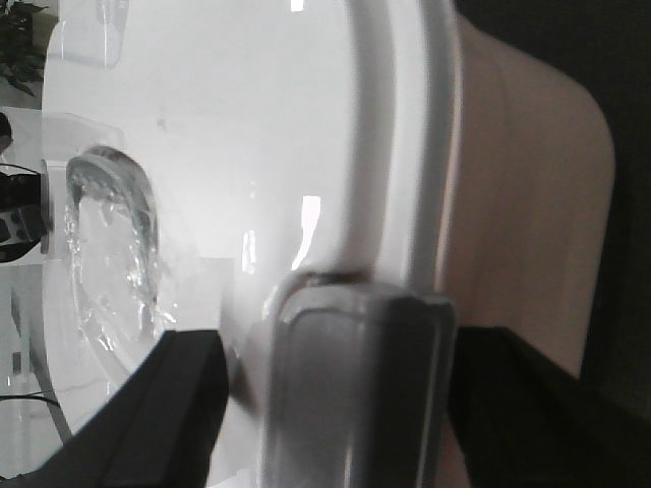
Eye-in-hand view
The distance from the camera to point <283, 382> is 10.5 cm.
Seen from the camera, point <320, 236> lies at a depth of 9.8 cm.
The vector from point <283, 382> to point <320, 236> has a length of 3.2 cm.
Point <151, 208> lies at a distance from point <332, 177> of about 9.4 cm.
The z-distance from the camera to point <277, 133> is 10.9 cm.
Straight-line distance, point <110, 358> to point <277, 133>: 15.3 cm.
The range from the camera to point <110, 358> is 21.4 cm.
